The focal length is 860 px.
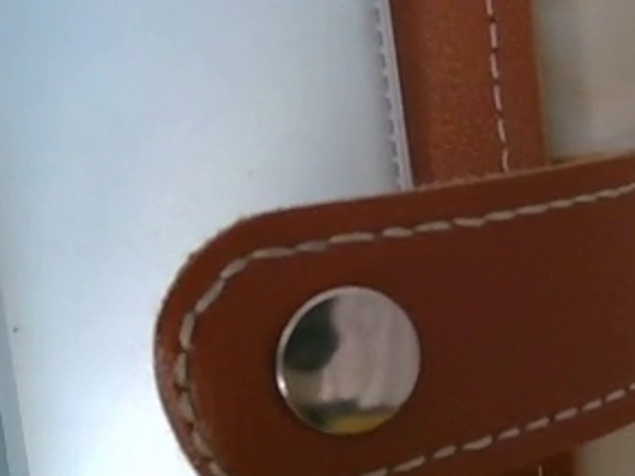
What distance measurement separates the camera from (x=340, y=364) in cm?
6.2

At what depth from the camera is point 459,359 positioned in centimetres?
6.6

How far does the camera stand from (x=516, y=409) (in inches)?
2.66

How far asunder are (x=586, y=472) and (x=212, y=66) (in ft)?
0.186

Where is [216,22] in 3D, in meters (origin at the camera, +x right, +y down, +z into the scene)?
(-0.010, -0.022, 0.088)

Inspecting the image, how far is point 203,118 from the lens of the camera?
9.0 cm

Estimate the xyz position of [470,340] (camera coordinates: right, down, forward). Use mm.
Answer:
(12, 8, 66)

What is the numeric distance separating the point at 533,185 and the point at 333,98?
0.078 feet

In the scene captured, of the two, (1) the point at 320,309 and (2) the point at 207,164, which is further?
(2) the point at 207,164

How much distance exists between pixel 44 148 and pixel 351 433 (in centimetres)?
5.4

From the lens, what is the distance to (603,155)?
7.4 centimetres

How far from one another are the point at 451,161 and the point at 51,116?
0.046 metres

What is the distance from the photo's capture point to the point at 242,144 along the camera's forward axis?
88 mm

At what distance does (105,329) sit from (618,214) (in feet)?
0.187

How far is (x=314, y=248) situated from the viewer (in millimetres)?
62

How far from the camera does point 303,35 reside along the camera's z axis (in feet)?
0.276

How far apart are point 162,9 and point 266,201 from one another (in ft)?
0.074

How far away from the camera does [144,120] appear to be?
0.093 metres

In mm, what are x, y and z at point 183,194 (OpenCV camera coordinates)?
(-14, -5, 92)

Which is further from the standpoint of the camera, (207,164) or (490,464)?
(207,164)

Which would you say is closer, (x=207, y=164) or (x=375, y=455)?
(x=375, y=455)
